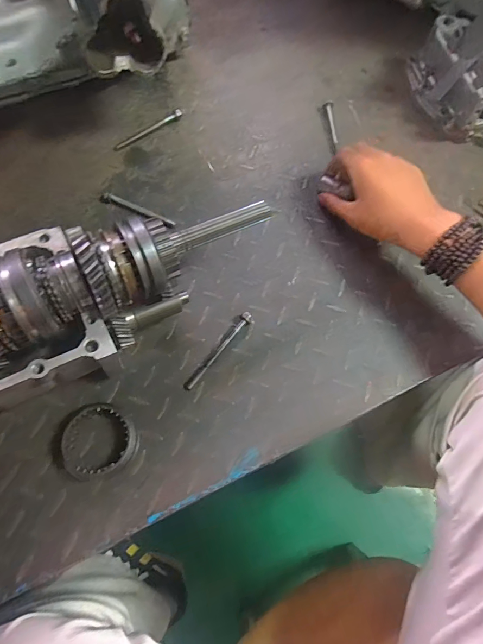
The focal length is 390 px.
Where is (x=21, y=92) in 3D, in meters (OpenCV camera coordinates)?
(-0.291, -0.305, 0.519)

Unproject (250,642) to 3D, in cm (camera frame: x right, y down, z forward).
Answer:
(1.3, 45.5, 55.6)

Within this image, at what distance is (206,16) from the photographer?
2.093ft

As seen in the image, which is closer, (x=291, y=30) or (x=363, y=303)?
(x=363, y=303)

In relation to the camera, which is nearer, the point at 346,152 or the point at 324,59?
the point at 346,152

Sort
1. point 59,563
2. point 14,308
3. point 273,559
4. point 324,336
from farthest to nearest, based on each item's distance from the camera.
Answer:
point 273,559
point 324,336
point 59,563
point 14,308

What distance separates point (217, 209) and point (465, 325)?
1.068 feet

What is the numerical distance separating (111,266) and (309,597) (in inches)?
22.96

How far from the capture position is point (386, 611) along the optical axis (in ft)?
1.885

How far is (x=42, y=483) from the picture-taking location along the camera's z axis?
1.245 ft

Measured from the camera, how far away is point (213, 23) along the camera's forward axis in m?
0.633

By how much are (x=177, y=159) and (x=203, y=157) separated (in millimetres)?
36

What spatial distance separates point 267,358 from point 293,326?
0.157ft

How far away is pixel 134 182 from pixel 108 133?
0.094 m

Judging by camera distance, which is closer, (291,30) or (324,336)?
(324,336)

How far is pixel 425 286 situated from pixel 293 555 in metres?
0.756

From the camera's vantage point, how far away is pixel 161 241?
0.329 meters

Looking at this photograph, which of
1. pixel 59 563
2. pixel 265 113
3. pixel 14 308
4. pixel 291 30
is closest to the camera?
pixel 14 308

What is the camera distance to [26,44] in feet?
1.181

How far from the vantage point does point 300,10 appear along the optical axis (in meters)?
0.646

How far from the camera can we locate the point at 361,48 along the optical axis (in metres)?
0.615

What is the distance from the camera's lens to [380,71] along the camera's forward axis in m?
0.595

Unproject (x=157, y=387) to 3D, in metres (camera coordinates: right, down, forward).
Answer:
(-0.089, 0.070, 0.414)
